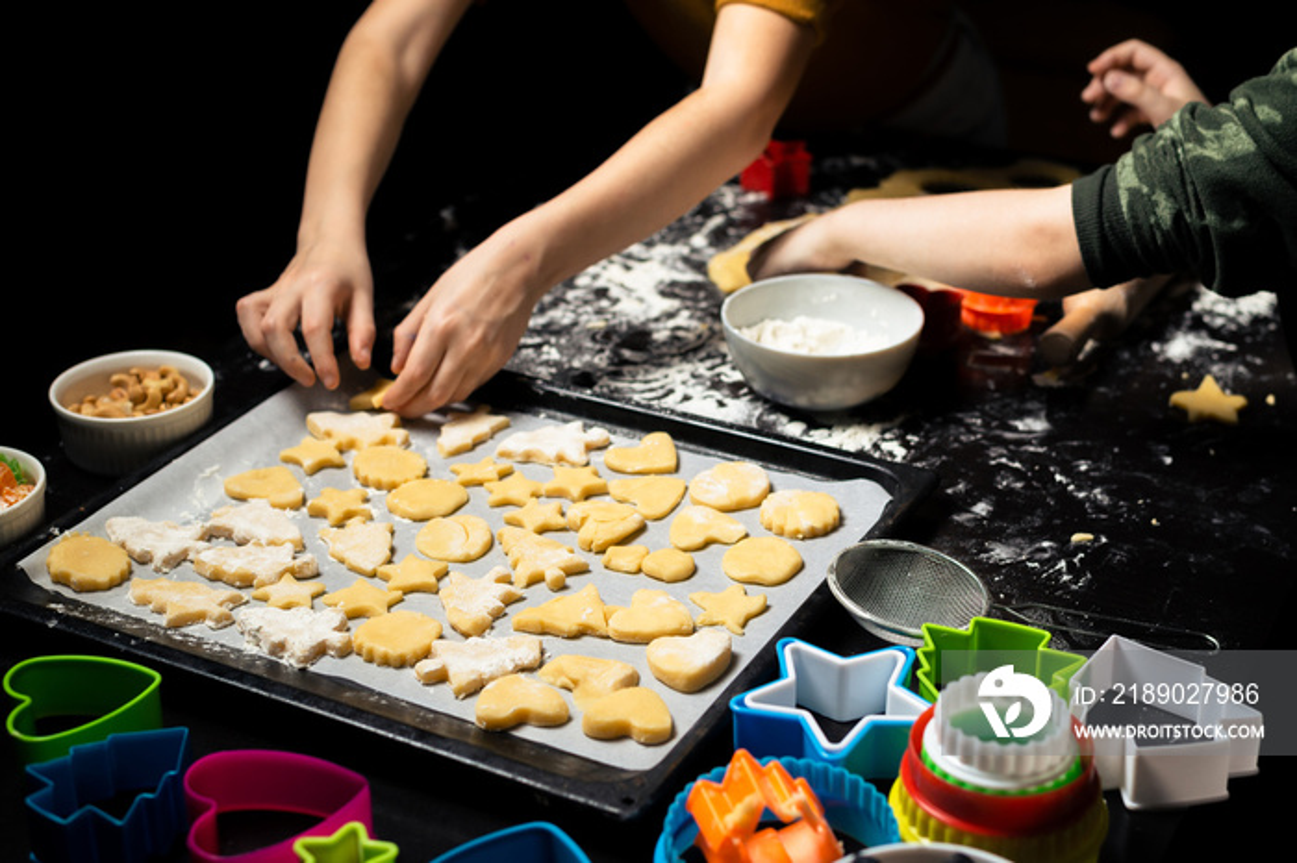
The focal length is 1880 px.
The raw cookie dough shape located at x=478, y=662: more than 60 centimetres from the lens or not? (yes/no)

Yes

Between the metal sieve located at x=955, y=599 and the small white bowl with nuts located at x=130, y=406, what's closest to the camera? Use a full sentence.

Between the metal sieve located at x=955, y=599 and the small white bowl with nuts located at x=130, y=406, the one closer to the camera is the metal sieve.

what is distance of the white bowl located at x=823, y=371 to the camera
Use a full sentence.

Looking through the camera, the white bowl located at x=823, y=371 is about 119.8 centimetres away.

When you look at this picture and think about how far things are from the camera, which would you say is nearer, point x=1171, y=197 or the cookie cutter located at x=834, y=702? Use a full sentence.

Depth-wise, of point x=1171, y=197 and the cookie cutter located at x=834, y=702, the nearer is the cookie cutter located at x=834, y=702.

Which has the larger depth value, the wooden rolling pin located at x=1095, y=317 or point x=139, y=187? Use a full sentence.

Seen from the camera, of the wooden rolling pin located at x=1095, y=317 and point x=139, y=187 the further one is point x=139, y=187.

Tell me if point x=84, y=423 is beyond 200 centimetres from the camera. (yes/no)

No

what is distance of point x=332, y=273 to the camera
Use a full sentence.

The estimated depth of point x=332, y=273 from the camera is 124.1 centimetres.

